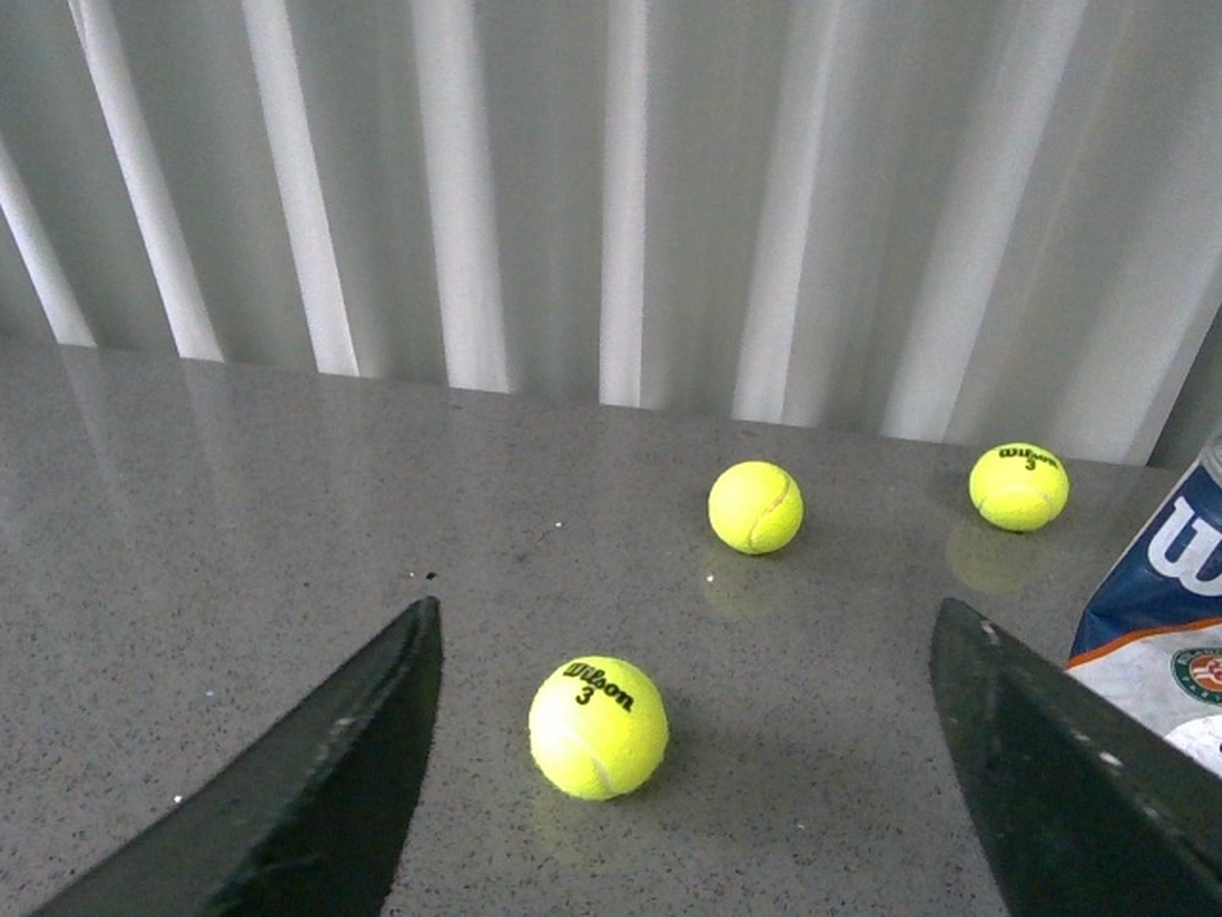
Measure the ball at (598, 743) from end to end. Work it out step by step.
Physical size ~ 6.6 cm
Edge pixels: (598, 656), (598, 799)
Apparent size = 799 - 656 = 143 px
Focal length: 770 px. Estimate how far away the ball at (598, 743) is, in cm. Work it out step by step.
Distance = focal length * physical size / apparent size = 770 * 6.6 / 143 = 35.5 cm
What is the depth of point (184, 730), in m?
0.406
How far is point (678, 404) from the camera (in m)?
0.749
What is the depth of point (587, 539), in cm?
56.6
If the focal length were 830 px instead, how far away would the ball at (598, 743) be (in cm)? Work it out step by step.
Distance = focal length * physical size / apparent size = 830 * 6.6 / 143 = 38.3 cm
